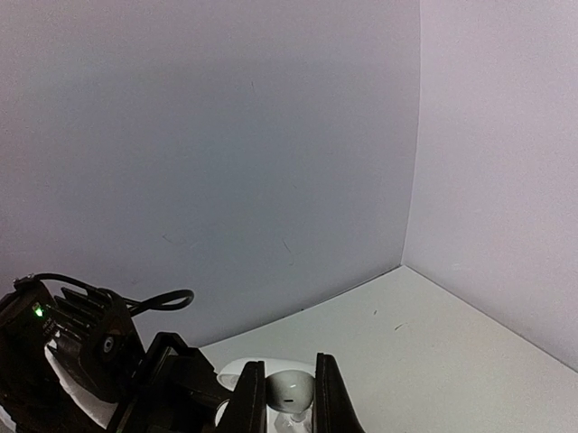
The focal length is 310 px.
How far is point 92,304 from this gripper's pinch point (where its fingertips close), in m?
0.074

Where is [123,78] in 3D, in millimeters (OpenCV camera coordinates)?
(-209, -183, 343)

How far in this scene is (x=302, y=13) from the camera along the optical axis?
0.430 metres

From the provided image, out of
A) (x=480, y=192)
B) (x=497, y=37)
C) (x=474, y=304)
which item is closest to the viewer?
(x=497, y=37)

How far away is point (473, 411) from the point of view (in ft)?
1.181

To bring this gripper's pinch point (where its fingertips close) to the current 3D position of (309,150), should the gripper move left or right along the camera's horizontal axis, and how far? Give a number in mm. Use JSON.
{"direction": "right", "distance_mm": 47}

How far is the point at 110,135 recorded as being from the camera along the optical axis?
0.361 metres

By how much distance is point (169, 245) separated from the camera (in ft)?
1.498

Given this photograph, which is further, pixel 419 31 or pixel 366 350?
pixel 419 31

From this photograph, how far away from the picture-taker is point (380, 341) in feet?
1.754

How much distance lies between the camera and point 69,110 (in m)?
0.321

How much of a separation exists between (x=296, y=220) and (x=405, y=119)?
33.8 cm

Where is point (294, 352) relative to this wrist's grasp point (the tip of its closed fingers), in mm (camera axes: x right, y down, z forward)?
(22, 192, 430)

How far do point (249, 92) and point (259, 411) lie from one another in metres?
0.442

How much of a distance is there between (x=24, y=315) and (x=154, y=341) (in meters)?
0.090

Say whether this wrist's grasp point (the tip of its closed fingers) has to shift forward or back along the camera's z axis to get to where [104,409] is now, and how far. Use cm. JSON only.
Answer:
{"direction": "forward", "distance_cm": 2.5}

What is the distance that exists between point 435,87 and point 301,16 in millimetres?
344

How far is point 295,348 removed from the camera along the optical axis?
531mm

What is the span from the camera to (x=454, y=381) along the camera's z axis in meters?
0.424

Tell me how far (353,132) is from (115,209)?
0.435 meters

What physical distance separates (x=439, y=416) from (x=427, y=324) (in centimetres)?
22.2

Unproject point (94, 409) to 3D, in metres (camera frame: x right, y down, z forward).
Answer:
(-0.094, 0.096, 0.114)

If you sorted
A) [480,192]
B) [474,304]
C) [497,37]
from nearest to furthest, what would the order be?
[497,37], [480,192], [474,304]

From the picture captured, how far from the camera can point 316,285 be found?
0.653 meters

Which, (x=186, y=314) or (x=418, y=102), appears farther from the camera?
(x=418, y=102)

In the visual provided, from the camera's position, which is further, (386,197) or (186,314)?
(386,197)

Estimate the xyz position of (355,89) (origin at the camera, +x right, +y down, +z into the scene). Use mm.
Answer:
(135, -237, 534)
